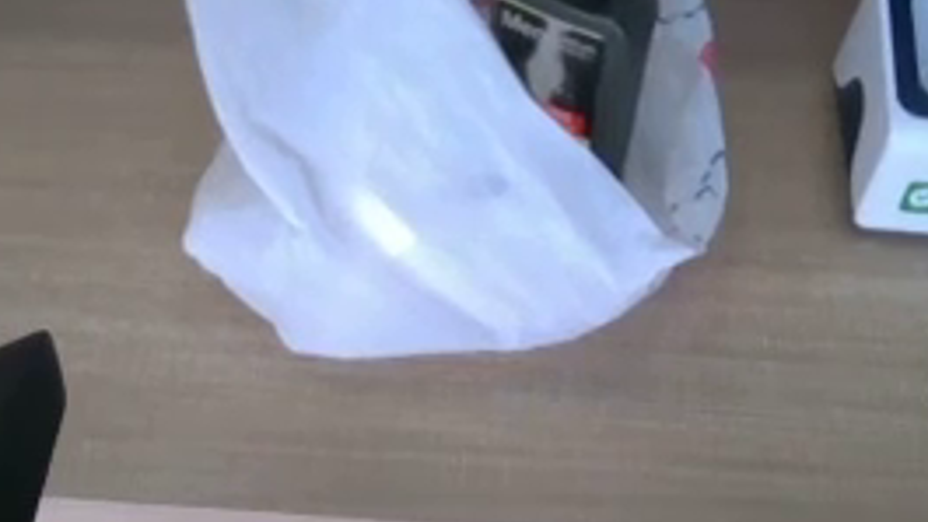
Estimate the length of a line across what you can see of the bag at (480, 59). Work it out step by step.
Actual size: about 21.3 cm
Endpoints: (201, 59), (709, 59)
Apparent size = 709 - 201 = 508 px
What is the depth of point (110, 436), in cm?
44.2
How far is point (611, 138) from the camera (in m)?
0.487
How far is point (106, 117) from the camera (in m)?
0.541
